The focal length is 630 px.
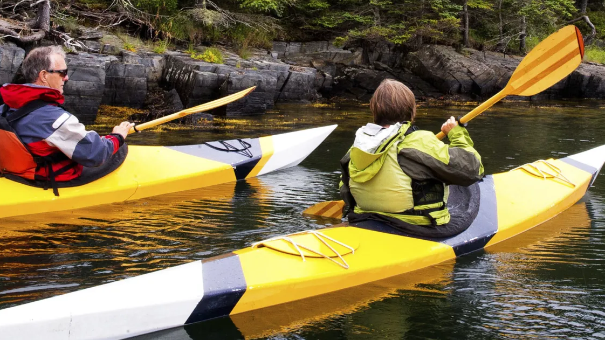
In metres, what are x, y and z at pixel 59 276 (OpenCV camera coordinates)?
(-1.33, 0.58, 3.45)

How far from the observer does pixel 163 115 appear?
10.7 metres

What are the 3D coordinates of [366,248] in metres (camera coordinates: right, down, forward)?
(0.36, 0.44, 3.50)

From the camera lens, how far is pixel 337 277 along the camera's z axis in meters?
3.28

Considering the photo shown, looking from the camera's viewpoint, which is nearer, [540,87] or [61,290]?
[61,290]

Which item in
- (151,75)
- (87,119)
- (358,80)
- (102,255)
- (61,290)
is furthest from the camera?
(358,80)

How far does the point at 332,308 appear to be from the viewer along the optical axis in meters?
3.13

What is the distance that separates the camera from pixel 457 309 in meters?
3.13

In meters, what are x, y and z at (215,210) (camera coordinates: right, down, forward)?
(-0.71, 0.33, 5.16)

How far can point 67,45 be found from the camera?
409 inches

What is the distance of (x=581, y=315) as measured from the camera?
3.05m

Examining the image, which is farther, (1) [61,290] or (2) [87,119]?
(2) [87,119]

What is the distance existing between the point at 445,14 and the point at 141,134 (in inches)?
390

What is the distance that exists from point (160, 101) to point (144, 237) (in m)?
7.47

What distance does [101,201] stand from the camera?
5182mm

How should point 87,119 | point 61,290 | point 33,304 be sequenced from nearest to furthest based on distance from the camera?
point 33,304 → point 61,290 → point 87,119

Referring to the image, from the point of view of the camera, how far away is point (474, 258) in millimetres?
3917

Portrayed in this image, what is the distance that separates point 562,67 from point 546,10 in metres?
14.4

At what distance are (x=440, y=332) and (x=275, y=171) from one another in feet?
13.8

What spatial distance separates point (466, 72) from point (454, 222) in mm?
13421

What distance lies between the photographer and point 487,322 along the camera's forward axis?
2966 millimetres

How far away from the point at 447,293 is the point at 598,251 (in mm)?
1409

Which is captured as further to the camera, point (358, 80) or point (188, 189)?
point (358, 80)
